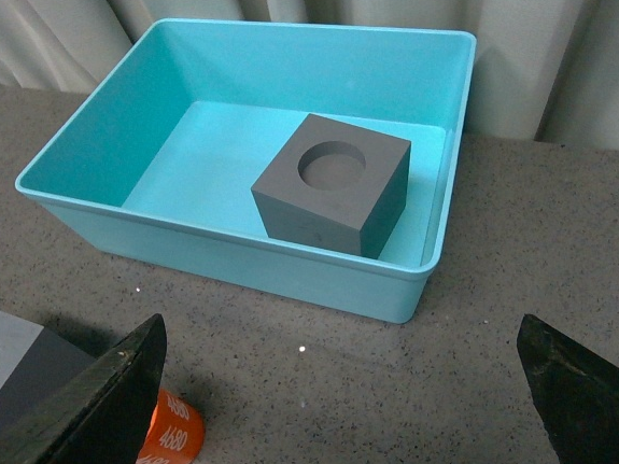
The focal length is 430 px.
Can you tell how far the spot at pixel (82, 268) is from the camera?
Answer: ~40.0 cm
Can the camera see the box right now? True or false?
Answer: true
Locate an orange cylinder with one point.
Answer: (170, 436)
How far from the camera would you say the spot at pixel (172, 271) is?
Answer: ~38.4 cm
